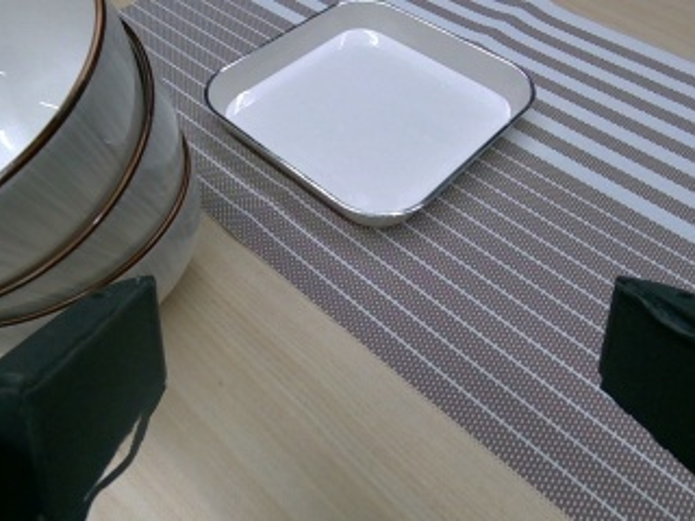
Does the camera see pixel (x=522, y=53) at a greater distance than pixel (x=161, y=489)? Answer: yes
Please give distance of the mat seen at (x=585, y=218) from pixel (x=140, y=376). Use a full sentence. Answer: The 3D distance between the mat seen at (x=585, y=218) and pixel (x=140, y=376) comes to 0.233 metres.
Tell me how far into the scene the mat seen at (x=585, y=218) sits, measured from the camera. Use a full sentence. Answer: Looking through the camera, the mat seen at (x=585, y=218) is about 0.244 metres away.
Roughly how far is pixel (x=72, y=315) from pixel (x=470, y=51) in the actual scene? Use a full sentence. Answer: Pixel (x=470, y=51) lies at a distance from pixel (x=72, y=315) of about 0.288 metres.
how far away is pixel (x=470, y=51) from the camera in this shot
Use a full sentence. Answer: Measured from the camera, pixel (x=470, y=51) is 0.294 metres away.
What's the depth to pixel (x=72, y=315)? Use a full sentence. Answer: Pixel (x=72, y=315) has a depth from the camera of 0.071 metres.
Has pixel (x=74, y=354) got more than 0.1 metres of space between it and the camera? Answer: no
